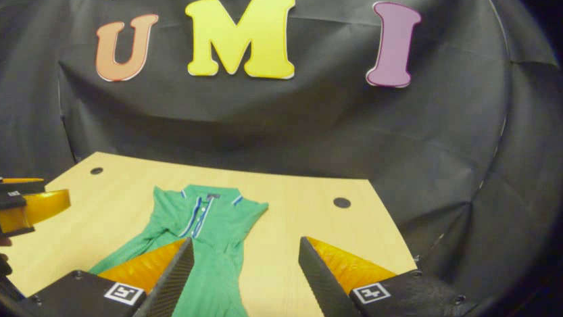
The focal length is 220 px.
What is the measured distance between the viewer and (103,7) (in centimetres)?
43.5

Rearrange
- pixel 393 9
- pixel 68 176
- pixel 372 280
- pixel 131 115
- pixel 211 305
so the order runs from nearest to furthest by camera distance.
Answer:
pixel 372 280 < pixel 211 305 < pixel 393 9 < pixel 68 176 < pixel 131 115

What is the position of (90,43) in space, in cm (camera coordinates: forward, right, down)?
(50.0, -76.6, -54.4)

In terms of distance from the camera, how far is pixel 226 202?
1.758ft

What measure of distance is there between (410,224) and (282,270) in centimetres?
52.7

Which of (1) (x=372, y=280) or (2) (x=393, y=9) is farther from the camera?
(2) (x=393, y=9)

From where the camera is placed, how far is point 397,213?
677 mm

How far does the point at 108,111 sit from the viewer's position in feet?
2.17

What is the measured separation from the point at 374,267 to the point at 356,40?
0.62m

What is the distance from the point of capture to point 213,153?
2.411 ft

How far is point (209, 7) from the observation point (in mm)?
487

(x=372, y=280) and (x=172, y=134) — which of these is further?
(x=172, y=134)

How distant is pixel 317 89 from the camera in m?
0.60

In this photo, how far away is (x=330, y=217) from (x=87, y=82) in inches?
42.64

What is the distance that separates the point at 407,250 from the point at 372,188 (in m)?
0.30

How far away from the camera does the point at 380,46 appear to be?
1.644 ft

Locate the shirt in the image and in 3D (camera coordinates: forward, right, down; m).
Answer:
(210, 276), at (0.333, -0.120, 0.254)

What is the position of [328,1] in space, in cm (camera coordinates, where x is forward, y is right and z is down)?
(45.8, 16.5, -50.3)
